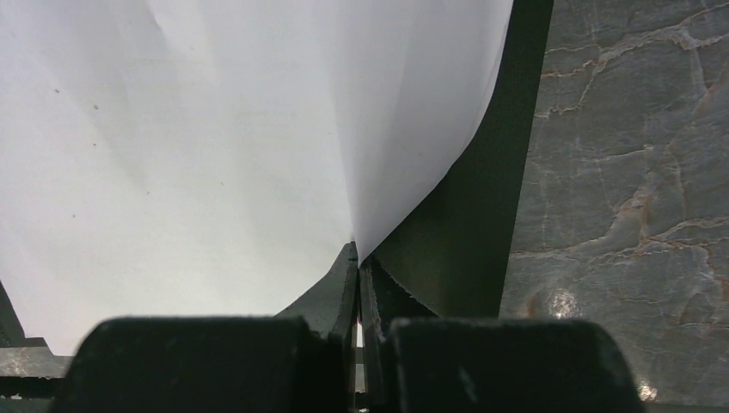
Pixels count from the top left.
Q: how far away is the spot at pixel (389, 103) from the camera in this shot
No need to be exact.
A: Looks like 5 inches.
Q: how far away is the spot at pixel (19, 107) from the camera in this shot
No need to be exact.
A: Looks like 6 inches.
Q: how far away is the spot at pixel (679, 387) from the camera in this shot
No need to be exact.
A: Looks like 7 inches.
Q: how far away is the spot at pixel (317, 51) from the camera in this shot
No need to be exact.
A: Looks like 5 inches.
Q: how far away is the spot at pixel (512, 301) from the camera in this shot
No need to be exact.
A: Looks like 7 inches.
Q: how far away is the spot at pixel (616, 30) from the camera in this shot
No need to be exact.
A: Looks like 5 inches.
